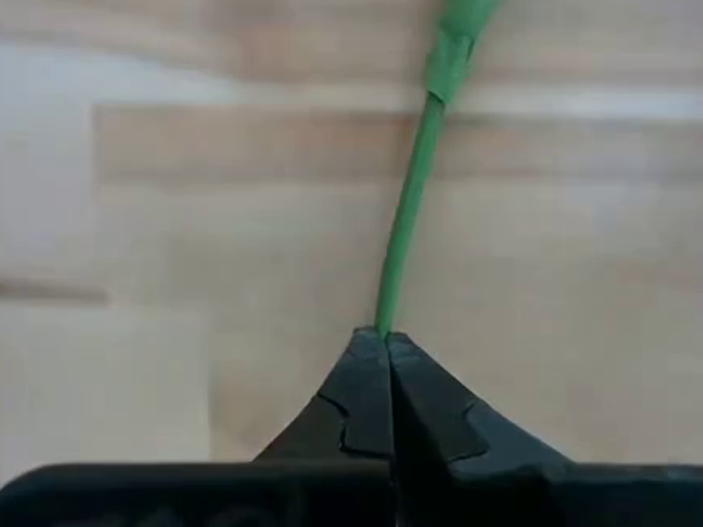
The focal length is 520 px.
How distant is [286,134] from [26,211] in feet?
0.192

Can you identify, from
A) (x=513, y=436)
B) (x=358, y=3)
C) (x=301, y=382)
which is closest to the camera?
(x=513, y=436)

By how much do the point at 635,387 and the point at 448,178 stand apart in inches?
2.53

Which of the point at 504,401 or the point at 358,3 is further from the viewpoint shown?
the point at 504,401

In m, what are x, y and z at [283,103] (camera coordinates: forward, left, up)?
(0.103, 0.014, 0.032)

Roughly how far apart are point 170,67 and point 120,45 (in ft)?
0.034

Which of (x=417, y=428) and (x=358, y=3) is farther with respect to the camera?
(x=358, y=3)

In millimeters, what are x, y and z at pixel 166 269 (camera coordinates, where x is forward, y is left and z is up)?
(111, 40, -1)

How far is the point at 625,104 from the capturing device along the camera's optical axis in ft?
0.335

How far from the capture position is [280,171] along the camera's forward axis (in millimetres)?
106

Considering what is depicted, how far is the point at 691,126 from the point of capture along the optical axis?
10.3 centimetres

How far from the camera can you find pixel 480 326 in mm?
114

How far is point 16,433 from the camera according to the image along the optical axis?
0.402 feet

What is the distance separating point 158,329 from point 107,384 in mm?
19

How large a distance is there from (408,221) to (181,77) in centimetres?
5.4

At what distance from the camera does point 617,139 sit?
0.104 m

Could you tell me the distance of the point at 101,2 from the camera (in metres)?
0.098

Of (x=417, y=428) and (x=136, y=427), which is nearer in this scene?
(x=417, y=428)

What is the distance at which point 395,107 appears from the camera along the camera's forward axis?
0.103 meters

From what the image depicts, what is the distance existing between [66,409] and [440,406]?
3.73 inches

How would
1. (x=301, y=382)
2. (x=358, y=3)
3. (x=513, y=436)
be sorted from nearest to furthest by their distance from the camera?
1. (x=513, y=436)
2. (x=358, y=3)
3. (x=301, y=382)

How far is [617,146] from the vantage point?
0.104 metres

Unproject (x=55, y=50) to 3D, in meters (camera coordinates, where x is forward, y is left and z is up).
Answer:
(0.101, 0.059, 0.042)
